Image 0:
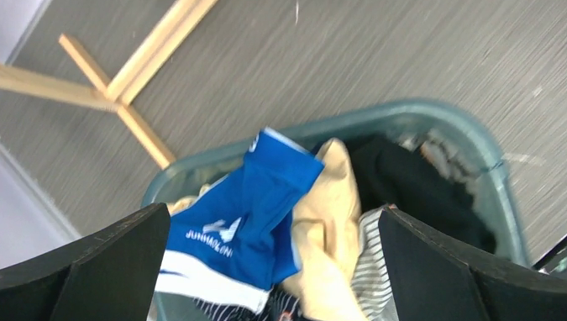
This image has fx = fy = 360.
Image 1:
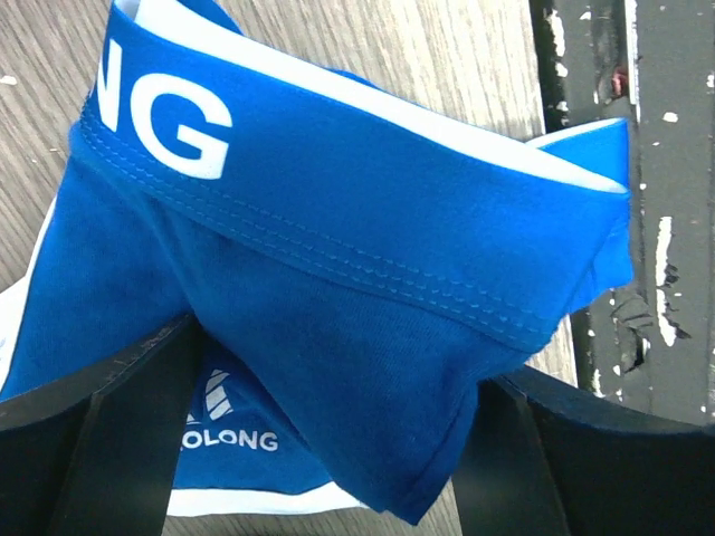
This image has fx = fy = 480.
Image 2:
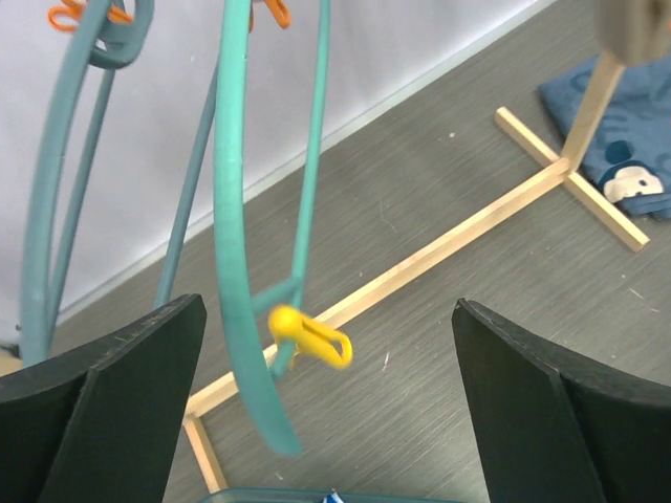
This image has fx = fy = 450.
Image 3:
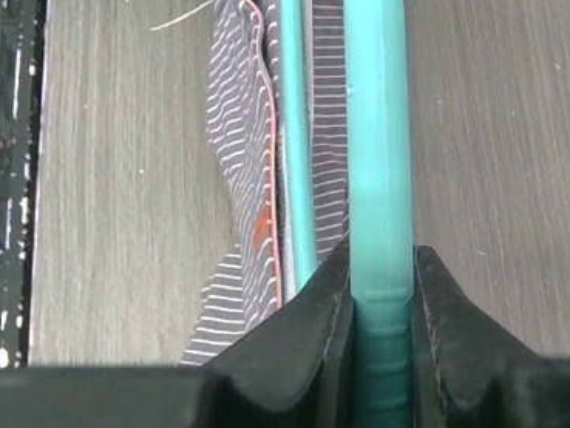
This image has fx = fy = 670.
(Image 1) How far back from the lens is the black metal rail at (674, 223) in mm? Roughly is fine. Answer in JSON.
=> {"value_mm": 152}
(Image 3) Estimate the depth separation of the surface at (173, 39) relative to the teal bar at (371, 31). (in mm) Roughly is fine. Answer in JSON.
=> {"value_mm": 337}
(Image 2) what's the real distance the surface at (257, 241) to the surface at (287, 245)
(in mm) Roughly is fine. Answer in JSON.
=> {"value_mm": 50}
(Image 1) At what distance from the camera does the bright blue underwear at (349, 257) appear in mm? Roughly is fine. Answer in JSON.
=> {"value_mm": 95}
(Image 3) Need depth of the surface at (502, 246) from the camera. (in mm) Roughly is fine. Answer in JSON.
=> {"value_mm": 426}
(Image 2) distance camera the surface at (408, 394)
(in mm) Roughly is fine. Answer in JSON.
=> {"value_mm": 548}
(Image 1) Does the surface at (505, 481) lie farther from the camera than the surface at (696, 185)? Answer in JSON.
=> {"value": false}
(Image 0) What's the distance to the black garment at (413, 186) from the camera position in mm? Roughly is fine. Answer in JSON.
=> {"value_mm": 298}
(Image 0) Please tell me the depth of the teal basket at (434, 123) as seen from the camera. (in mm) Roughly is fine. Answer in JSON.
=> {"value_mm": 326}
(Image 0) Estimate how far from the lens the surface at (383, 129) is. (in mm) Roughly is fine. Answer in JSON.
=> {"value_mm": 341}
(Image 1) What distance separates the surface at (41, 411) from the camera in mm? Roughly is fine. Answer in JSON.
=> {"value_mm": 70}
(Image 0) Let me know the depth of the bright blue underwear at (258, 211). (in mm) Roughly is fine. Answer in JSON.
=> {"value_mm": 315}
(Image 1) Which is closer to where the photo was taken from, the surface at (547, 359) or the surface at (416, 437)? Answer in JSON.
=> {"value": "surface at (416, 437)"}
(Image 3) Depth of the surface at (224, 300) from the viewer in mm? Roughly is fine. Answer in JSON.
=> {"value_mm": 402}
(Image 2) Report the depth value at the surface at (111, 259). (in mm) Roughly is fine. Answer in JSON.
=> {"value_mm": 687}
